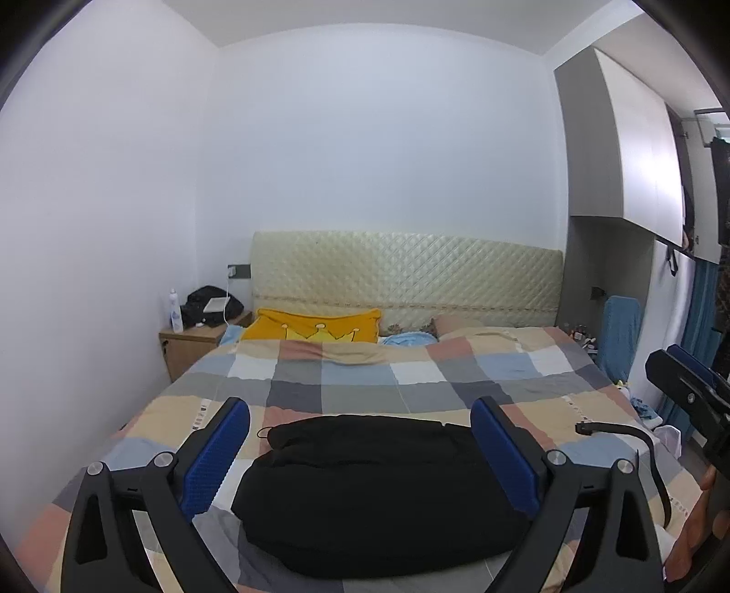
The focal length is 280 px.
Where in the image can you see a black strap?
(644, 436)

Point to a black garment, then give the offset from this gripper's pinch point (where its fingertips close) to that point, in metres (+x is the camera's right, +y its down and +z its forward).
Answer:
[379, 488], offset (0.028, 0.220, 0.235)

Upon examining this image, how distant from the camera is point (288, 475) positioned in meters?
0.391

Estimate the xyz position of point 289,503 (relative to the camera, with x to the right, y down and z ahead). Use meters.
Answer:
(-0.107, 0.278, 0.346)

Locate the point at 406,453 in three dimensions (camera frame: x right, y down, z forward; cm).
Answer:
(8.0, 23.9, 45.3)

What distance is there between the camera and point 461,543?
0.317 meters

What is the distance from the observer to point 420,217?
54.35 inches

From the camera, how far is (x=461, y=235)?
1.387 m

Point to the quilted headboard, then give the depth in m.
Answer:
(406,278), 1.381 m

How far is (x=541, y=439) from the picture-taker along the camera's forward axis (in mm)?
628

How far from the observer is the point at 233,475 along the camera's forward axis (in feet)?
1.700

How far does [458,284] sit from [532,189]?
76.2 centimetres

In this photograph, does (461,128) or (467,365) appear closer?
(467,365)

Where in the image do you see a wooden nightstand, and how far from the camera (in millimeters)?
(196, 347), 1223 millimeters

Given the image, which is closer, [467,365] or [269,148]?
[467,365]

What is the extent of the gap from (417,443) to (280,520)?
286 mm

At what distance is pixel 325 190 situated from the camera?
1.373 metres

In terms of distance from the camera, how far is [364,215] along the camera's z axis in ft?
4.584

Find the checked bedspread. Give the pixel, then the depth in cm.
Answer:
(411, 383), 94.8 cm

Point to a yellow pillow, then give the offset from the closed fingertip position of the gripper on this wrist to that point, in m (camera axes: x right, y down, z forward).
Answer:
[315, 326], offset (-0.206, 0.001, 1.138)

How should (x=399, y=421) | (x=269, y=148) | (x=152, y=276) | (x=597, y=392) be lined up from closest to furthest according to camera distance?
1. (x=399, y=421)
2. (x=597, y=392)
3. (x=152, y=276)
4. (x=269, y=148)

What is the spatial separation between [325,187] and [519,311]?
4.085 ft

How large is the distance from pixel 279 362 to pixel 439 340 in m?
0.700
